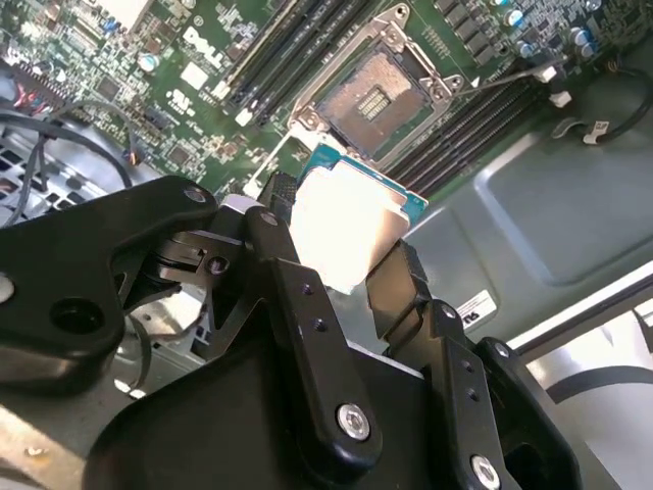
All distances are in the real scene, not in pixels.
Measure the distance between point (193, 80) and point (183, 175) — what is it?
0.069 meters

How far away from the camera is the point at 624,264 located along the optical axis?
0.565 feet

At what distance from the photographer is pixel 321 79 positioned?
256mm

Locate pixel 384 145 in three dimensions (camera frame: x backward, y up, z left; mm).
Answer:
(-281, 69, -41)

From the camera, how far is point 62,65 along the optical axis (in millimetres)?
252

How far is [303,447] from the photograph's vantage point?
62 mm

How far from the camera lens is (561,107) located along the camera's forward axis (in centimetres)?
26.7

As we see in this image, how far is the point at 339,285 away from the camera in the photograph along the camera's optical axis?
0.516 ft

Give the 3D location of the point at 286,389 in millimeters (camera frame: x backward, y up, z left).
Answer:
(-71, -25, 7)

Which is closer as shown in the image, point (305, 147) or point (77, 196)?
point (305, 147)

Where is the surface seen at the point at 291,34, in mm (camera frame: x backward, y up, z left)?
(-240, 126, 21)

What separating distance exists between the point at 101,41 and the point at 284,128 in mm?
122

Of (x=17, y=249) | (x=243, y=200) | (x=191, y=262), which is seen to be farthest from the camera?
(x=243, y=200)

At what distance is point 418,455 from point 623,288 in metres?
0.143

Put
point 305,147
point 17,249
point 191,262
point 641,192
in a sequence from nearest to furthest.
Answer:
point 17,249, point 191,262, point 641,192, point 305,147

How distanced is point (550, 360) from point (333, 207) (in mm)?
296

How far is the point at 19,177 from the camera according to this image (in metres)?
0.281

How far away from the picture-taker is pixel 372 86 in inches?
10.10

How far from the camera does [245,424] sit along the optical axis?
6.3 centimetres

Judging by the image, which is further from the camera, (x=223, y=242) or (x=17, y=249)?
(x=223, y=242)

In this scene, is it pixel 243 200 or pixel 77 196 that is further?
pixel 77 196

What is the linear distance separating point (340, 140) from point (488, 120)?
0.333ft

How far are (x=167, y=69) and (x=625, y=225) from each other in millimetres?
271
